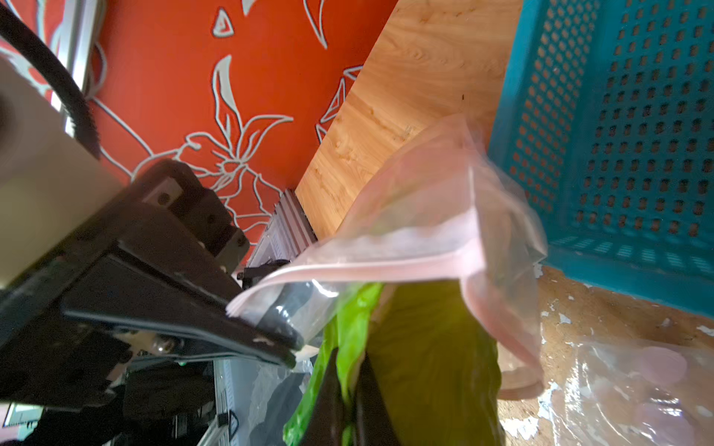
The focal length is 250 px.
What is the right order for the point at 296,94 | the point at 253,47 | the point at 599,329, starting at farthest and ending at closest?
the point at 296,94
the point at 253,47
the point at 599,329

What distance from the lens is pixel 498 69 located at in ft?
1.055

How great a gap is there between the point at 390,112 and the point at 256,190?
1.293ft

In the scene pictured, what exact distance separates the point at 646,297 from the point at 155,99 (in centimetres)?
66.5

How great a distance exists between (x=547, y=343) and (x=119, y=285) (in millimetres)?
316

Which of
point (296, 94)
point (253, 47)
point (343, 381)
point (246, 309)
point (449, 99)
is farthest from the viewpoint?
point (296, 94)

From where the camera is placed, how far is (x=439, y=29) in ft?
1.332

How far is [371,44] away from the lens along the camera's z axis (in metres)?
0.577

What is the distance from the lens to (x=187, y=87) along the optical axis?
0.478 m

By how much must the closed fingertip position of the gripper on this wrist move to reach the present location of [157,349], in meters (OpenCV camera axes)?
(-0.088, 0.006, 0.018)

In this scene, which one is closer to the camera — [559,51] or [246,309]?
[246,309]

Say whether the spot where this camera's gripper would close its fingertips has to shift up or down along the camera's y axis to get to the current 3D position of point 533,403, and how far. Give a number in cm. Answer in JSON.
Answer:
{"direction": "down", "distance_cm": 11.0}

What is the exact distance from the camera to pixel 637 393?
189mm

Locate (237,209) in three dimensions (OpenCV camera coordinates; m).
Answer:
(-0.296, -0.020, 0.662)

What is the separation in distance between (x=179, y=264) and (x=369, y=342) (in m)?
0.082

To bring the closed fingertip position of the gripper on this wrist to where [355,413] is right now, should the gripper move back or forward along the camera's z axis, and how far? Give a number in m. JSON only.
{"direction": "back", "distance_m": 0.027}

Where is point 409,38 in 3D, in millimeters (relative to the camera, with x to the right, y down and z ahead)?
(110, -302, 453)

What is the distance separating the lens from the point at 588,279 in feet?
0.489

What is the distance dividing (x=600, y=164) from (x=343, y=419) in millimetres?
301

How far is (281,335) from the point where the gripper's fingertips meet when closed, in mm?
29

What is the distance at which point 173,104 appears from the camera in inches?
18.97

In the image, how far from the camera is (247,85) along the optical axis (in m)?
0.518

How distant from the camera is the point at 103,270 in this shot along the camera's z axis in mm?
97

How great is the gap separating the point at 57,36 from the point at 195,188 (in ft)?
1.600

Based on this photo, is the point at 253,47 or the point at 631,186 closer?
the point at 631,186

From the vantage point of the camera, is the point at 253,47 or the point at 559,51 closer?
the point at 559,51

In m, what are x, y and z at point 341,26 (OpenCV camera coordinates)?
(-0.017, -0.377, 0.531)
